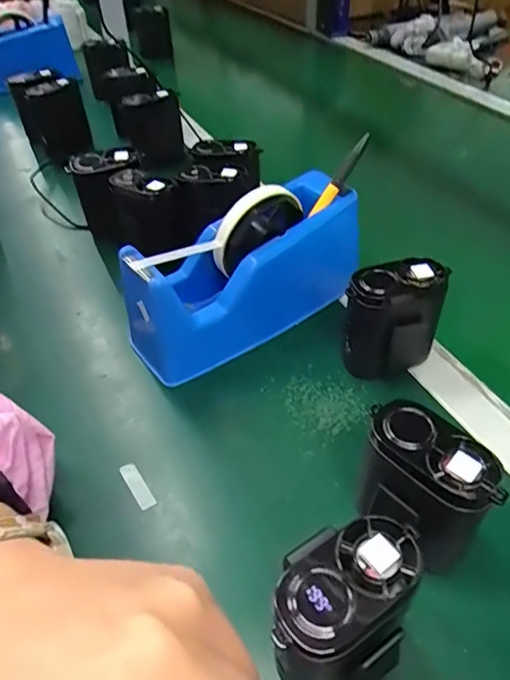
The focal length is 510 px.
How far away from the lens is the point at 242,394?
0.39m

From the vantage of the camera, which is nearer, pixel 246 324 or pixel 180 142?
pixel 246 324

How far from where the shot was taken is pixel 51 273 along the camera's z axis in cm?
49.9

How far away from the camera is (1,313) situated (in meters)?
0.46

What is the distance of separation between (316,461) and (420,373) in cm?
11.3

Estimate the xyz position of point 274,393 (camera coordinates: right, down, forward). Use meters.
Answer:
(0.015, 0.041, 0.389)

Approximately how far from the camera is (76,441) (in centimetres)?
36.4

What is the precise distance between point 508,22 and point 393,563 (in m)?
1.49

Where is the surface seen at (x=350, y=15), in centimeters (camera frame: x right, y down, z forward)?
(22.2, -75.5, 119.1)

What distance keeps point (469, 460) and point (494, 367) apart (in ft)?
1.58

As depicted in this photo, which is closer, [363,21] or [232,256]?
[232,256]

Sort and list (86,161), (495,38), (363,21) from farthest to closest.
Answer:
(363,21) > (495,38) > (86,161)

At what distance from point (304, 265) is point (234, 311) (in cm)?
7.3

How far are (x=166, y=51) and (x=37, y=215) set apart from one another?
87.6 cm

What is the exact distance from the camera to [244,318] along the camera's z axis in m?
0.40

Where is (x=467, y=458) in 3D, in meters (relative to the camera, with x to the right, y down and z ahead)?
(0.103, 0.058, 0.248)

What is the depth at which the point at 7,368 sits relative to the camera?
41.3 centimetres

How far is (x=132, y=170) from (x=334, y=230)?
22.6cm

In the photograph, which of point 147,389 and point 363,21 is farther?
point 363,21

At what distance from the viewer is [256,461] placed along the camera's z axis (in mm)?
356

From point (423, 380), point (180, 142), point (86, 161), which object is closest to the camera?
point (423, 380)

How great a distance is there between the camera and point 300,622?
0.20m

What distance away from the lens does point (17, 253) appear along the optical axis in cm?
51.6
